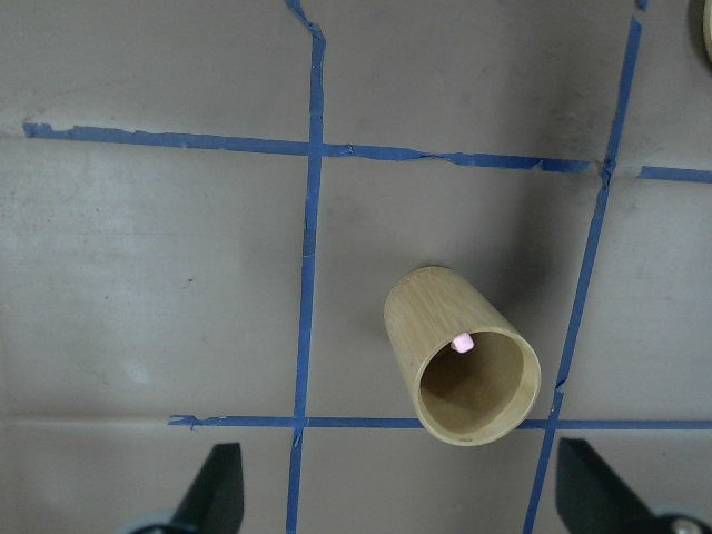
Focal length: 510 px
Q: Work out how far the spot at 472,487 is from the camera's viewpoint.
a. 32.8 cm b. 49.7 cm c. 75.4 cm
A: b.
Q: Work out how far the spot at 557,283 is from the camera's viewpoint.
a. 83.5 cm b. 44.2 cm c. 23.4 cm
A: b.
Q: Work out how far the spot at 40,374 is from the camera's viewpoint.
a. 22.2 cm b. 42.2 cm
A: b.
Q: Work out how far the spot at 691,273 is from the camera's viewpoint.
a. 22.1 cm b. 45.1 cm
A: b.
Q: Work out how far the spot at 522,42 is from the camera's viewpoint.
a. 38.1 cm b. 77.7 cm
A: a.
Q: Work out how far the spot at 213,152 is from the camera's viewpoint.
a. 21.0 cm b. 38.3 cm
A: b.
